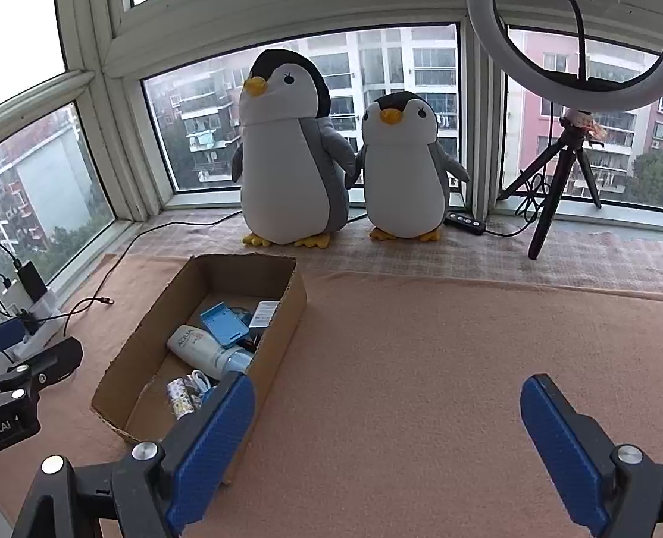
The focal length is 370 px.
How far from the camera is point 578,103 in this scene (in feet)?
1.091

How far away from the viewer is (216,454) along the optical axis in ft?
0.271

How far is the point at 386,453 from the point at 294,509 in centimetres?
9.5

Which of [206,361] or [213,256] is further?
[213,256]

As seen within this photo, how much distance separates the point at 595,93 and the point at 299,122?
388mm

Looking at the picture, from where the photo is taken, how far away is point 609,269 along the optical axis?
1.334 ft

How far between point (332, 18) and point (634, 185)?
564mm

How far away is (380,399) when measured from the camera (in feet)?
1.100

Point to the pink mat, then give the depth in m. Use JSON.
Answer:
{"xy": [503, 398], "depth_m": 0.306}

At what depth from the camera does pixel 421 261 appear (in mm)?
492

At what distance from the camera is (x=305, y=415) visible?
33.6 cm

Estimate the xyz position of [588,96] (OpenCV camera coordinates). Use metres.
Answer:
(0.292, -0.209, 0.318)

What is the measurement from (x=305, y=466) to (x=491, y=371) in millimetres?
202

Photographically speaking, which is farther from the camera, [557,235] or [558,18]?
[557,235]

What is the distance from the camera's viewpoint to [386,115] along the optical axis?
0.437 metres

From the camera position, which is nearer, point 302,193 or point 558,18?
point 558,18

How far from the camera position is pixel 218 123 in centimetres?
66.9

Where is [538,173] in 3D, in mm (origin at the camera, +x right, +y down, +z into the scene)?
(297, -143, 462)
